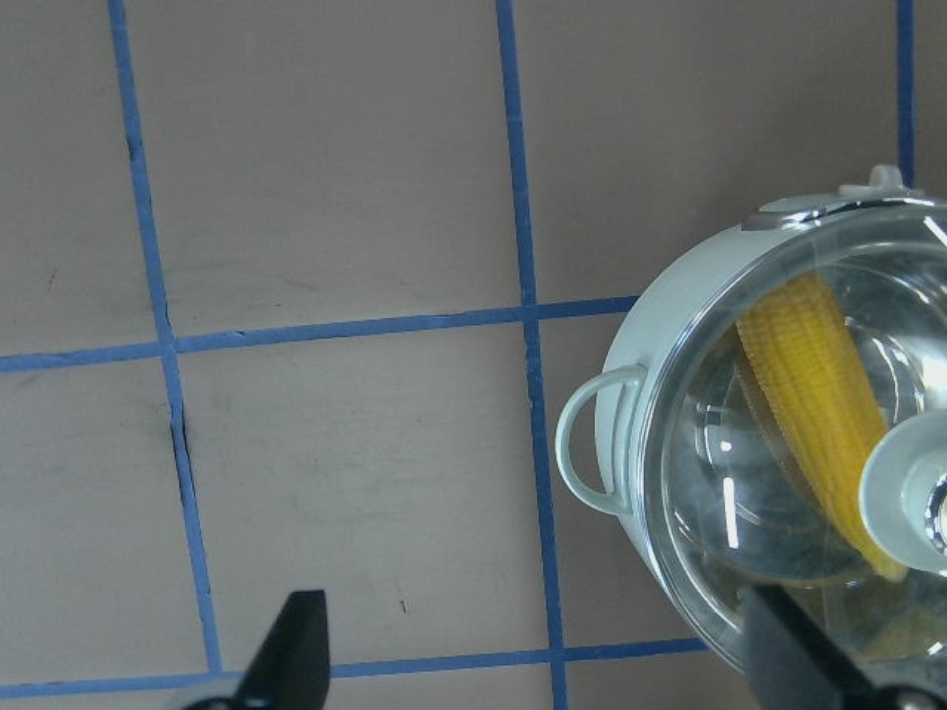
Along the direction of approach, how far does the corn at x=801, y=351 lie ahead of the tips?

19.4 cm.

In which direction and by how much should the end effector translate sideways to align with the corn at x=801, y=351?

Right by 15.3 cm.

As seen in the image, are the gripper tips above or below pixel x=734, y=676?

Above.

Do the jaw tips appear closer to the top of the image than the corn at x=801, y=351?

No.

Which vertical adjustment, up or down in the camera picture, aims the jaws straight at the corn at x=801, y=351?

Up.

